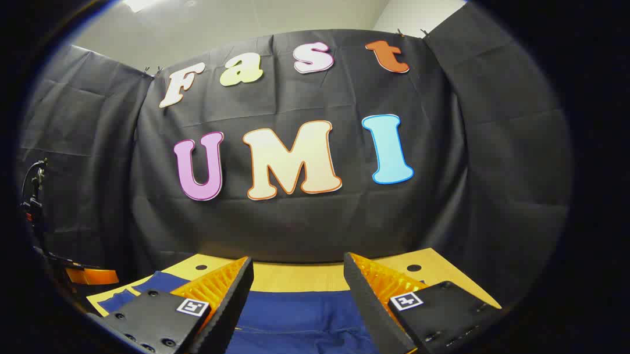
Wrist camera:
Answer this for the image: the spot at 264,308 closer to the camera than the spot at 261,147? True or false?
True.
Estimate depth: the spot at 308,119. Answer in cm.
About 68.4 cm.
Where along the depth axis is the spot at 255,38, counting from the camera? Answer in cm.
Roughly 73.0 cm from the viewpoint.
